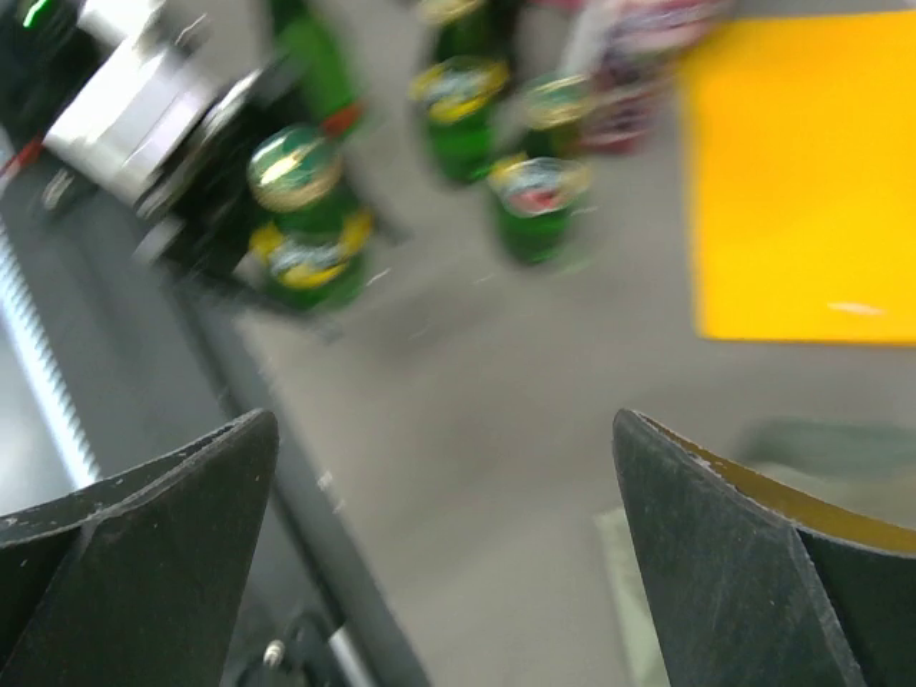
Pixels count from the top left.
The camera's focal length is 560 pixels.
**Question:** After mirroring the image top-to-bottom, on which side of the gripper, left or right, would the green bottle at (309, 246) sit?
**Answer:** left

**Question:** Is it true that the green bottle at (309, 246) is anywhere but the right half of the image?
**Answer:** yes

